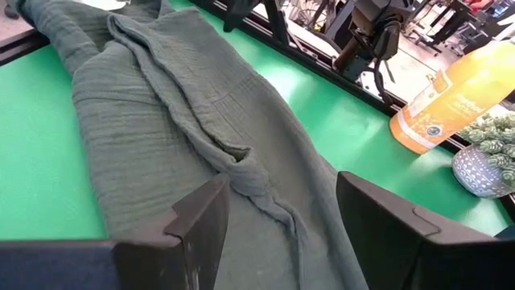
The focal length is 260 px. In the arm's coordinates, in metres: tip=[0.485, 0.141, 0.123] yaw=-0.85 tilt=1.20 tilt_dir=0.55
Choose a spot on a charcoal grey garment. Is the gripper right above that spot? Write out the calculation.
Charcoal grey garment: at (187, 119)
Where the gripper would land: (200, 282)
Offset right in the picture ≈ -0.043 m
Offset up in the picture ≈ 0.118 m
Picture right, in the arm's axes = (cos(yaw), sin(yaw)) = (cos(-0.85), sin(-0.85)) = (0.660, -0.751)
Picture up, in the arm's axes = (-sin(yaw), cos(yaw)) = (0.751, 0.660)
Move = offset right · picture right + offset up · picture up = -0.043 · (0.660, -0.751) + 0.118 · (0.751, 0.660) = (0.060, 0.110) m
Goal = tip + move = (0.485, 0.141) + (0.060, 0.110) = (0.545, 0.251) m
Distance to move = √(0.060² + 0.110²) = 0.125 m
Lined up (within 0.02 m)? 0.125 ≥ 0.02, so no
